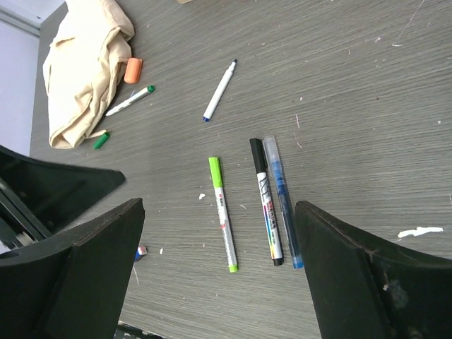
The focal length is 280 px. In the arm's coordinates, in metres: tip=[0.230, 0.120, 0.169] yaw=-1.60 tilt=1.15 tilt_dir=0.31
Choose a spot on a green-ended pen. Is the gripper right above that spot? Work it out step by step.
Green-ended pen: at (214, 162)
Going straight down, the gripper lands at: (314, 212)
Gap right in the image ≈ -0.118 m
Gap up in the image ≈ 0.063 m
Image right, in the arm's axes = (cos(yaw), sin(yaw)) = (cos(-1.60), sin(-1.60)) = (-0.029, -1.000)
Image up, in the arm's axes = (-sin(yaw), cos(yaw)) = (1.000, -0.029)
Move = gap right × image right + gap up × image up = -0.118 × (-0.029, -1.000) + 0.063 × (1.000, -0.029) = (0.066, 0.116) m
New position = tip + move = (0.230, 0.120) + (0.066, 0.116) = (0.296, 0.236) m
Length of the move = √(0.066² + 0.116²) = 0.133 m
Lined up (within 0.02 m)? 0.133 ≥ 0.02, so no
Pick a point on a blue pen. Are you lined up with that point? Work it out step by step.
Blue pen: at (270, 147)
Going straight down, the gripper lands at: (314, 212)
Gap right in the image ≈ -0.042 m
Gap up in the image ≈ 0.070 m
Image right, in the arm's axes = (cos(yaw), sin(yaw)) = (cos(-1.60), sin(-1.60)) = (-0.029, -1.000)
Image up, in the arm's axes = (-sin(yaw), cos(yaw)) = (1.000, -0.029)
Move = gap right × image right + gap up × image up = -0.042 × (-0.029, -1.000) + 0.070 × (1.000, -0.029) = (0.071, 0.040) m
New position = tip + move = (0.230, 0.120) + (0.071, 0.040) = (0.301, 0.160) m
Length of the move = √(0.071² + 0.040²) = 0.081 m
Lined up (within 0.02 m)? 0.081 ≥ 0.02, so no
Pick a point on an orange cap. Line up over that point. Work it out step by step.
Orange cap: at (132, 74)
Going straight down, the gripper lands at: (314, 212)
Gap right in the image ≈ -0.282 m
Gap up in the image ≈ 0.229 m
Image right, in the arm's axes = (cos(yaw), sin(yaw)) = (cos(-1.60), sin(-1.60)) = (-0.029, -1.000)
Image up, in the arm's axes = (-sin(yaw), cos(yaw)) = (1.000, -0.029)
Move = gap right × image right + gap up × image up = -0.282 × (-0.029, -1.000) + 0.229 × (1.000, -0.029) = (0.237, 0.275) m
New position = tip + move = (0.230, 0.120) + (0.237, 0.275) = (0.467, 0.395) m
Length of the move = √(0.237² + 0.275²) = 0.363 m
Lined up to begin with (within 0.02 m)? 0.363 ≥ 0.02, so no
